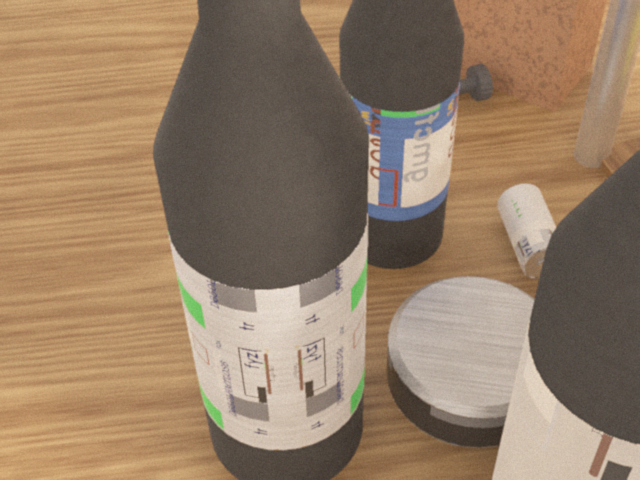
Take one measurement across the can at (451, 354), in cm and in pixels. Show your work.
True span ≈ 8.5 cm
Edge pixels: (433, 437), (470, 276)
Span in pixels = √((470 − 433)² + (437 − 276)²) = 165 px
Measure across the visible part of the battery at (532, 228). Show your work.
True span ≈ 2.5 cm
Edge pixels: (510, 237), (553, 221)
Span in pixels = √((553 − 510)² + (237 − 221)²) = 46 px
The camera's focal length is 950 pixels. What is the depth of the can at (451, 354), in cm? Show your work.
Distance from the camera = focal length × true span ÷ span in pixels = 950 × 8.5 ÷ 165 = 48.9 cm
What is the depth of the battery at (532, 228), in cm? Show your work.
Distance from the camera = focal length × true span ÷ span in pixels = 950 × 2.5 ÷ 46 = 51.6 cm
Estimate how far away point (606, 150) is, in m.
0.578
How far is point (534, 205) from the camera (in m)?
0.531
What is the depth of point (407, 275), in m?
0.532
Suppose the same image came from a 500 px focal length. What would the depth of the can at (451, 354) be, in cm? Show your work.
Distance from the camera = focal length × true span ÷ span in pixels = 500 × 8.5 ÷ 165 = 25.8 cm
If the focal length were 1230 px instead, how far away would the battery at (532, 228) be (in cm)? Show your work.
Distance from the camera = focal length × true span ÷ span in pixels = 1230 × 2.5 ÷ 46 = 66.8 cm
